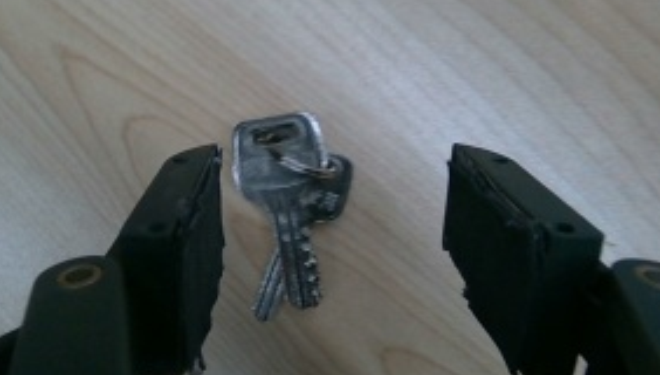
Let me know the depth of the keys at (289, 214). (in centimetres)
13.9
Let me know the depth of pixel (153, 319). (in centimetres)
7.3
Let me know the depth of pixel (558, 17). (in centimetres)
15.1
Let me know the depth of pixel (66, 71). (in centimetres)
14.4
Let me know the depth of pixel (347, 303). (in centimetres)
14.7
Let me know the depth of pixel (120, 261). (in centimetres)
7.1
Camera-to-pixel (560, 123) range in centimetres?
15.1
